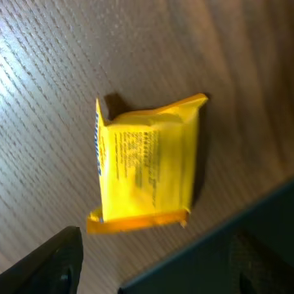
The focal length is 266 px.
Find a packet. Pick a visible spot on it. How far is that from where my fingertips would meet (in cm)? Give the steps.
Where the fingertips would meet: at (151, 241), depth ≈ 9.5 cm
Packet: at (145, 164), depth ≈ 13.4 cm
Ahead = object depth - fingertip depth = 13.4 - 9.5 = 3.9 cm
Right of the fingertips ≈ -0.3 cm
Down from the fingertips ≈ -2.5 cm
Straight-line distance = √(ahead² + right² + down²) = √(3.9² + (-0.3)² + (-2.5)²) = 4.6 cm
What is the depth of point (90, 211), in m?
0.17
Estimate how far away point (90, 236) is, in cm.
17.7
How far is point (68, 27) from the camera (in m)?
0.13
